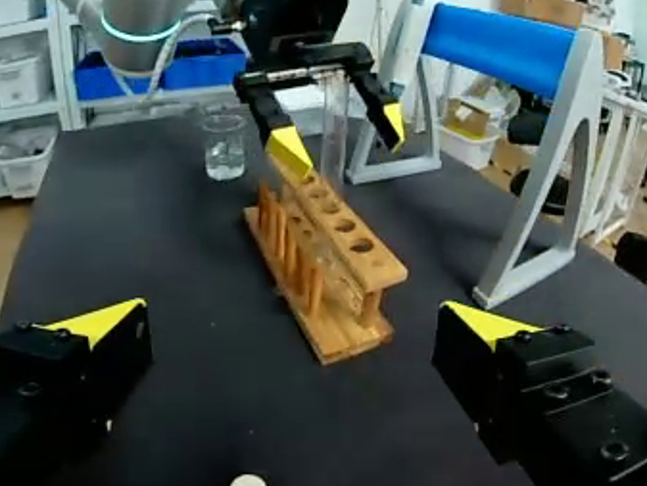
closest between the surface at (10,29) and the surface at (22,52): The surface at (10,29)
the surface at (27,10) depth (from camera): 1.28 m
further back: the surface at (125,198) or the surface at (143,388): The surface at (125,198)
sensor-to-surface at (52,248) distance: 0.42 m
camera depth of the surface at (628,267): 1.26 m
